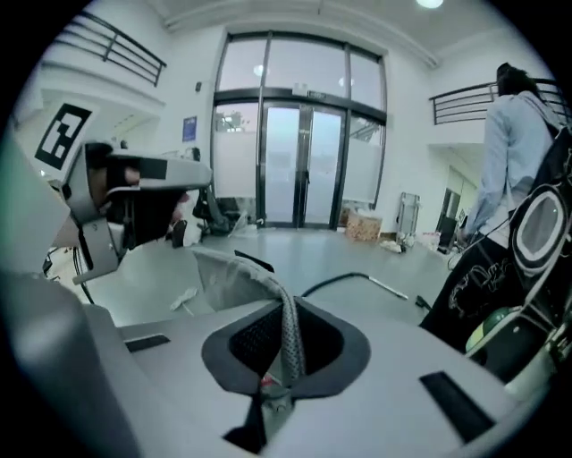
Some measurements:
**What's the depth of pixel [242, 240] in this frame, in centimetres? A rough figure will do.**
233 centimetres

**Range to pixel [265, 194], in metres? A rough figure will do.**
2.79 metres

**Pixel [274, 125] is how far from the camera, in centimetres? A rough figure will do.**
223 centimetres

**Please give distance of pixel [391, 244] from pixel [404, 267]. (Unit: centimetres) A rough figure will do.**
71 centimetres

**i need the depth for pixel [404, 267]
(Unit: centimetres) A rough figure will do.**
177 centimetres

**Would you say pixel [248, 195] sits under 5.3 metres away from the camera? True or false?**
True

